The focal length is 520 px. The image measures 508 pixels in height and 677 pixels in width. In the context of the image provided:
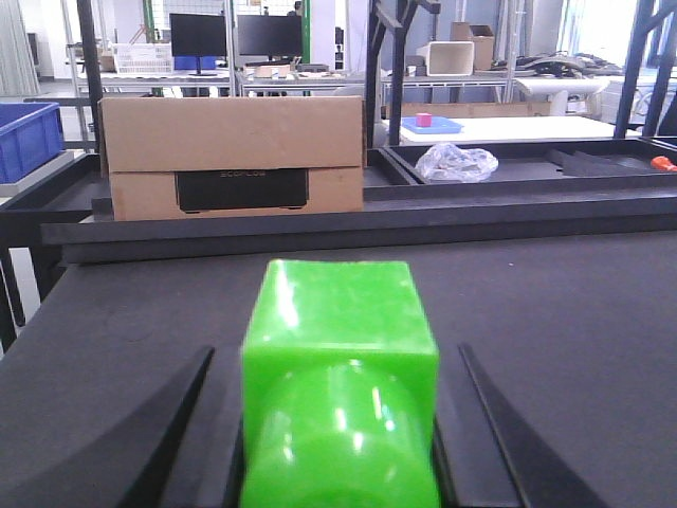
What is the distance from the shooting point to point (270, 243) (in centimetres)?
95.5

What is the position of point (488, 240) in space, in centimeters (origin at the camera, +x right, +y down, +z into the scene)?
(31.9, 1.9, 102.7)

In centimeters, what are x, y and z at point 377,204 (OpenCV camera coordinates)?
(11.3, -5.9, 115.1)

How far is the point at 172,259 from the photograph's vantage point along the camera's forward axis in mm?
940

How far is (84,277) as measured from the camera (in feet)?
2.885

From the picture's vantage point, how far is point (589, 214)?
104.4cm

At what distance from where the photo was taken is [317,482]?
0.075m

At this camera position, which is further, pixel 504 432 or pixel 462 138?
pixel 462 138

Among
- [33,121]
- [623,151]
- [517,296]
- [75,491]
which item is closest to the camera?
[75,491]

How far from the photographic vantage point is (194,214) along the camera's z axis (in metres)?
0.929

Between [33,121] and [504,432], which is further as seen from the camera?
[33,121]

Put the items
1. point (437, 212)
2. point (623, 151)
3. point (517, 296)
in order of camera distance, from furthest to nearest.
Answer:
point (623, 151), point (437, 212), point (517, 296)

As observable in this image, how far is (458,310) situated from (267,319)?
72.6 centimetres

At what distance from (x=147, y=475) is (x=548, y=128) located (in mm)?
2423

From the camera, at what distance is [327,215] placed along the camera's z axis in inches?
37.46

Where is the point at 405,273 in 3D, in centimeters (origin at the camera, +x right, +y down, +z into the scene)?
(1.7, 0.9, 11.3)

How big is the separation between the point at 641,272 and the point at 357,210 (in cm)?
50.3

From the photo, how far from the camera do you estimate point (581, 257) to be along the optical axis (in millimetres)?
954

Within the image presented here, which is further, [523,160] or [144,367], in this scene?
[523,160]

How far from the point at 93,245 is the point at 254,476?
35.75 inches

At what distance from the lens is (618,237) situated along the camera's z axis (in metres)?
1.048

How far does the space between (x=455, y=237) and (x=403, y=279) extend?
0.936 meters

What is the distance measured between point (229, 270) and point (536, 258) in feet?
1.812
